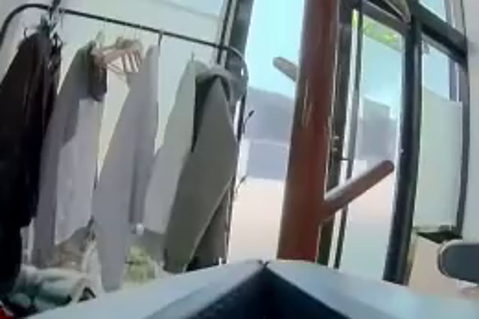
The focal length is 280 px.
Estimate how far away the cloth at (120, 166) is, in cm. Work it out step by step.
Real size ≈ 13.5 cm
Edge pixels: (104, 164), (150, 171)
Size in pixels = √((150 - 104)² + (171 - 164)²) = 47 px
Depth = focal length × real size / size in pixels = 280 × 13.5 / 47 = 80.4 cm
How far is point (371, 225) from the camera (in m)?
1.850
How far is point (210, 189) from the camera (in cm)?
83.4
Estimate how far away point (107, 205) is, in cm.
71.1
